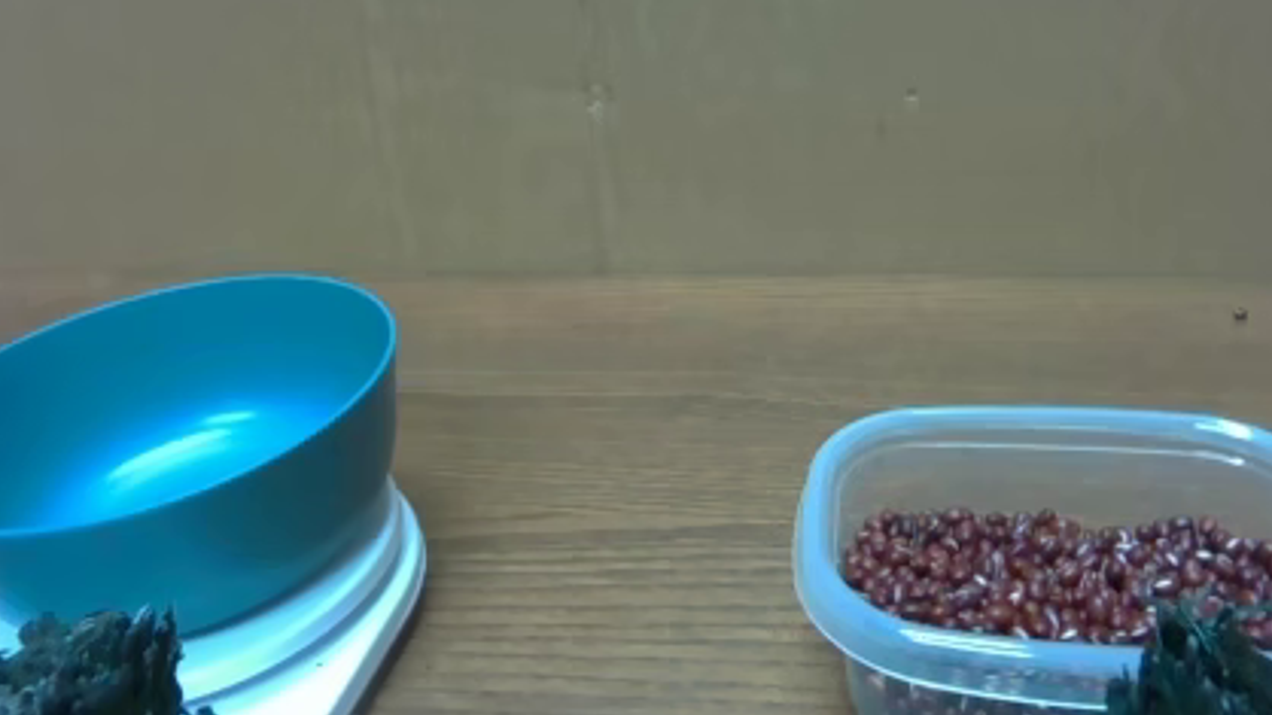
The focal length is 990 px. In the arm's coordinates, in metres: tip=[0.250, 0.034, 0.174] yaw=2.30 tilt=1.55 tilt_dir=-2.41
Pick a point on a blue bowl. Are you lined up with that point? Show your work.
Blue bowl: pixel (144, 460)
Where the gripper would land if it went straight down: below the picture
Offset right in the picture ≈ -0.222 m
Offset up in the picture ≈ 0.259 m
Picture right, in the arm's axes = (cos(yaw), sin(yaw)) = (cos(2.30), sin(2.30)) = (-0.666, 0.746)
Picture up, in the arm's axes = (-sin(yaw), cos(yaw)) = (-0.746, -0.666)
Move = offset right × picture right + offset up × picture up = -0.222 × (-0.666, 0.746) + 0.259 × (-0.746, -0.666) = (-0.045, -0.338) m
Target = tip + move = (0.250, 0.034) + (-0.045, -0.338) = (0.205, -0.304) m
Distance to move = √((-0.045)² + (-0.338)²) = 0.341 m
Lined up (within 0.02 m)? 0.341 ≥ 0.02, so no
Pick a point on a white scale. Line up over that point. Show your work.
White scale: pixel (281, 670)
Where the gripper would land if it went straight down: below the picture
Offset right in the picture ≈ -0.135 m
Offset up in the picture ≈ 0.162 m
Picture right, in the arm's axes = (cos(yaw), sin(yaw)) = (cos(2.30), sin(2.30)) = (-0.666, 0.746)
Picture up, in the arm's axes = (-sin(yaw), cos(yaw)) = (-0.746, -0.666)
Move = offset right × picture right + offset up × picture up = -0.135 × (-0.666, 0.746) + 0.162 × (-0.746, -0.666) = (-0.031, -0.209) m
Target = tip + move = (0.250, 0.034) + (-0.031, -0.209) = (0.219, -0.175) m
Distance to move = √((-0.031)² + (-0.209)²) = 0.211 m
Already lined up (within 0.02 m)? 0.211 ≥ 0.02, so no
